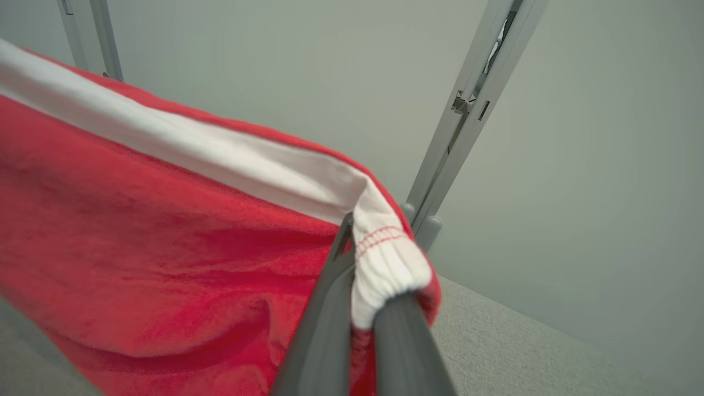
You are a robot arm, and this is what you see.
Prompt: Range to the surface at <294, 236>? In cm, please. Answer in JSON.
Response: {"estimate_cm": 13.7}

Prompt: Range to the surface at <646, 133>? In cm, please. Answer in JSON.
Response: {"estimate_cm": 39.3}

Prompt: Range to the surface at <496, 330>? In cm, please. Answer in JSON.
Response: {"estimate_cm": 28.3}

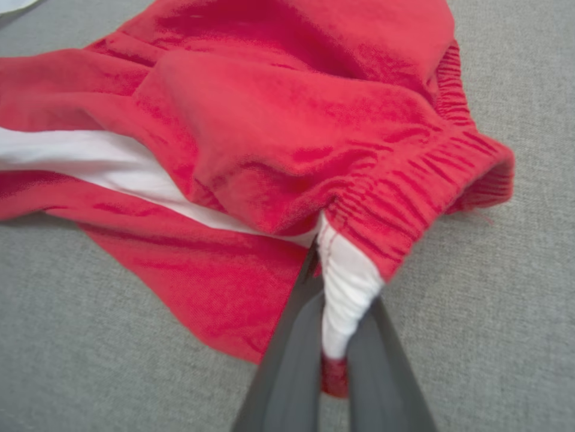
Prompt: Range to the surface at <462, 386>? In cm, please. Answer in JSON.
Response: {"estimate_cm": 9.4}

Prompt: Range to the surface at <251, 199>? In cm, please. Answer in JSON.
Response: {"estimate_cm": 9.4}

Prompt: Range to the surface at <305, 167>? In cm, please. Answer in JSON.
Response: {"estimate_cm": 8.7}

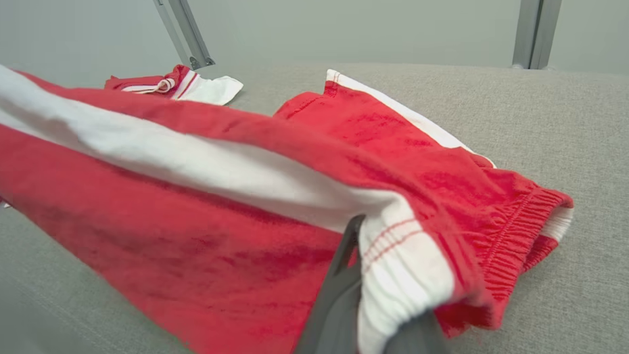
Prompt: Range to the surface at <608, 163>? In cm, please. Answer in JSON.
Response: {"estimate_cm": 23.0}

Prompt: Range to the surface at <239, 68>? In cm, please. Answer in JSON.
Response: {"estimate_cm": 60.6}

Prompt: Range to the surface at <55, 186>? In cm, please. Answer in JSON.
Response: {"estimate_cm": 16.3}

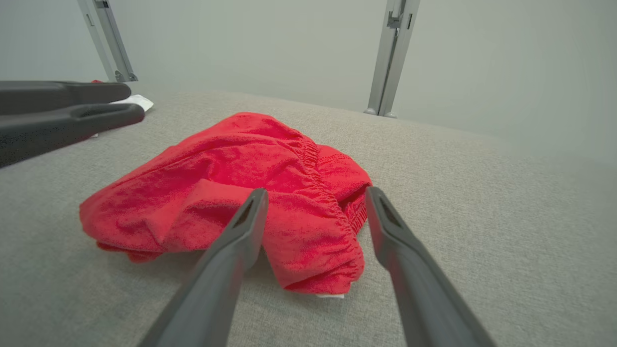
Prompt: Range to the surface at <353, 293>? In cm, please. Answer in JSON.
Response: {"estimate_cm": 18.3}

Prompt: Range to the surface at <198, 161>? In cm, please. Answer in JSON.
Response: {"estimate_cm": 17.3}

Prompt: Range to the surface at <492, 185>? In cm, please. Answer in JSON.
Response: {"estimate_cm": 28.3}

